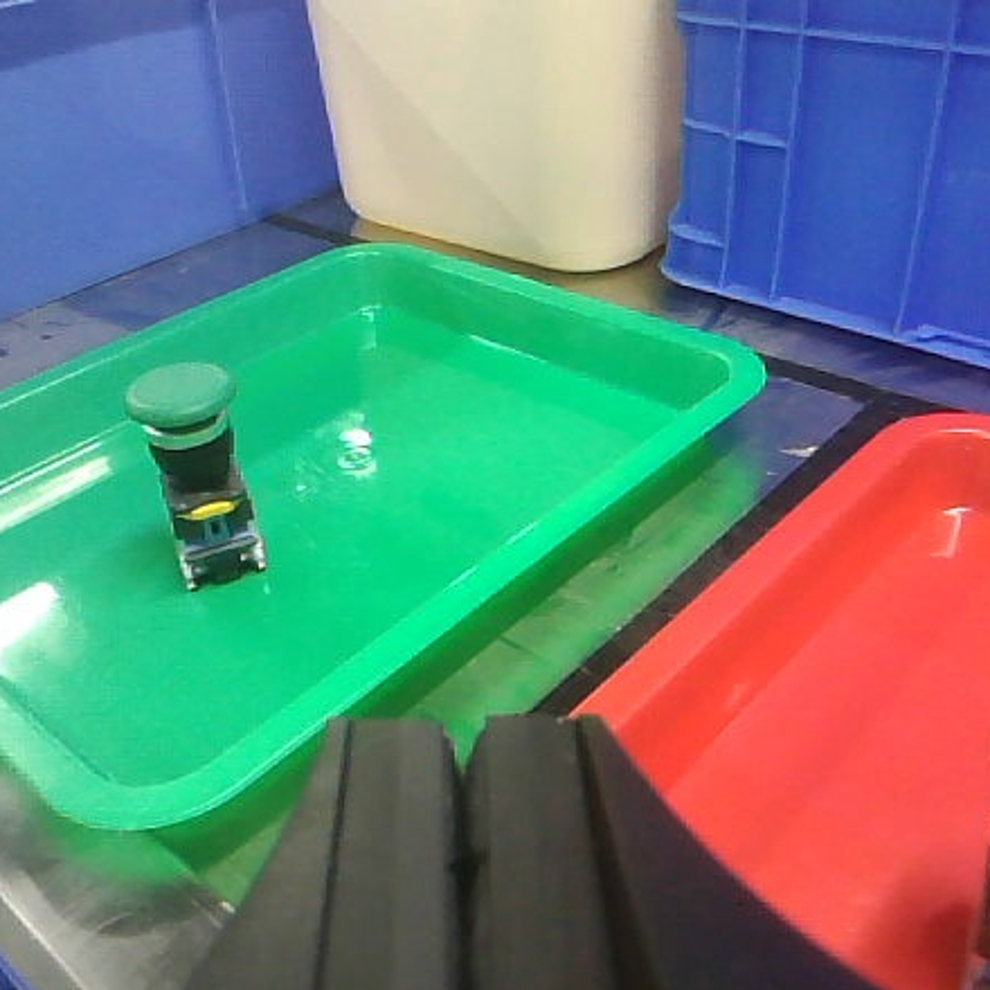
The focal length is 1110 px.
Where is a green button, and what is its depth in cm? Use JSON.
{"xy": [178, 394], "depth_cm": 36.7}
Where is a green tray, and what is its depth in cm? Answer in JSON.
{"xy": [444, 415], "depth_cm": 49.8}
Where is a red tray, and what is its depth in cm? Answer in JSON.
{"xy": [984, 563], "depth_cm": 38.5}
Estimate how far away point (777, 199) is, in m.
0.524
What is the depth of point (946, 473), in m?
0.404
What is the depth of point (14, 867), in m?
0.293
